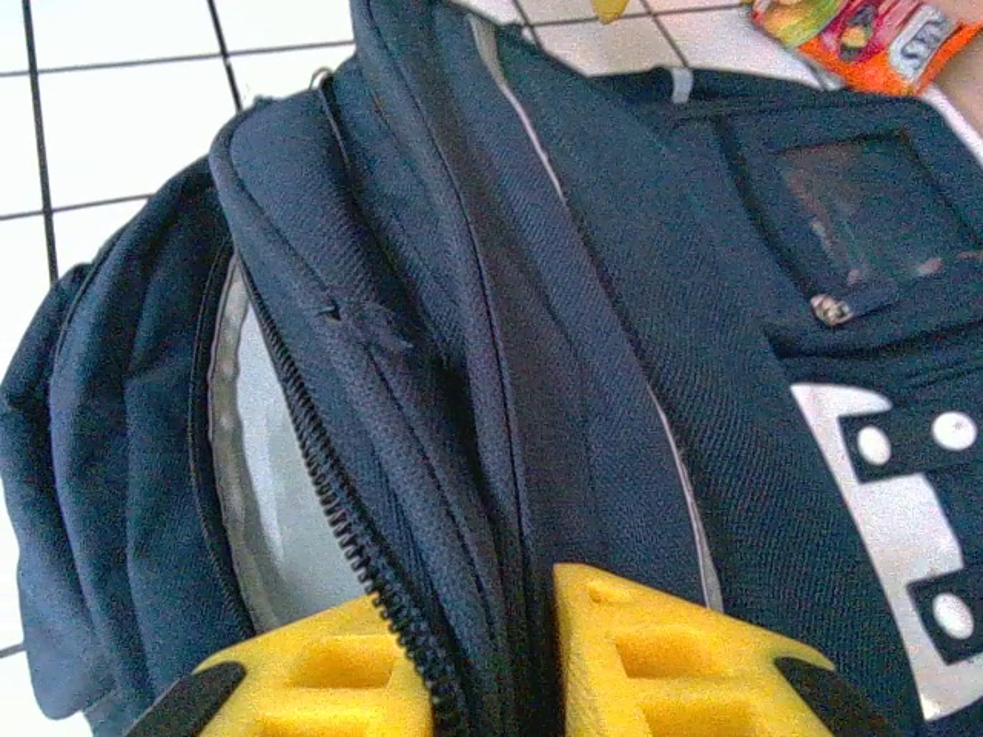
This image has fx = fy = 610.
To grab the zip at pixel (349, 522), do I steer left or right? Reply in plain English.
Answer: To grasp the zip at pixel (349, 522), the jaws have to slide left.
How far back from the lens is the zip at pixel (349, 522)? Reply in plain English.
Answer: The photo places the zip at pixel (349, 522) at a depth of 8 cm.
